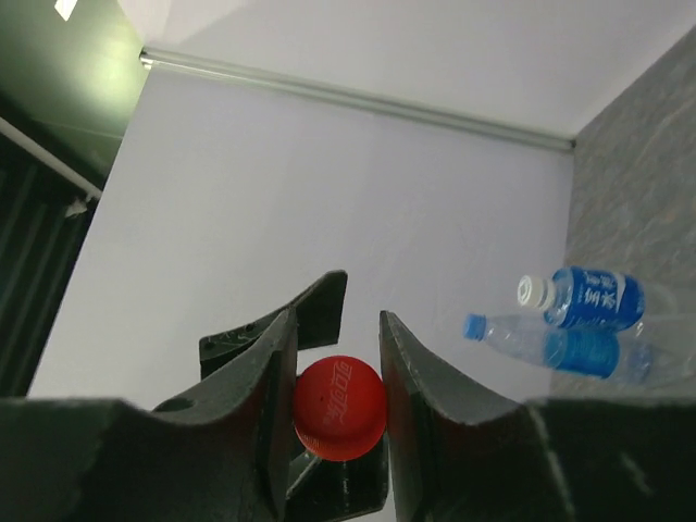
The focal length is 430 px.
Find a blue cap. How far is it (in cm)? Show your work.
Location: (474, 325)
Endpoints: (472, 340), (477, 314)
Span in pixels = sqrt((477 - 472)^2 + (340 - 314)^2) = 26 px
Actual span ≈ 3.2 cm
Depth = focal length * actual span / span in pixels = 430 * 3.2 / 26 = 52.9 cm
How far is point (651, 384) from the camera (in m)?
0.50
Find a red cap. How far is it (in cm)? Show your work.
Location: (339, 399)
Endpoints: (339, 356), (339, 460)
Span in pixels = 460 - 356 = 104 px
Actual span ≈ 2.9 cm
Depth = focal length * actual span / span in pixels = 430 * 2.9 / 104 = 12.0 cm
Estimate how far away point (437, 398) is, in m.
0.08
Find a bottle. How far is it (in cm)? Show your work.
Location: (579, 298)
Endpoints: (604, 329), (608, 271)
Span in pixels = sqrt((608 - 604)^2 + (329 - 271)^2) = 58 px
Actual span ≈ 5.4 cm
Depth = focal length * actual span / span in pixels = 430 * 5.4 / 58 = 40.0 cm
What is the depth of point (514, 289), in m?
0.85
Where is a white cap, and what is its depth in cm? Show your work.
Location: (535, 290)
Endpoints: (533, 307), (539, 277)
Span in pixels = sqrt((539 - 533)^2 + (307 - 277)^2) = 31 px
Actual span ≈ 2.9 cm
Depth = focal length * actual span / span in pixels = 430 * 2.9 / 31 = 40.2 cm
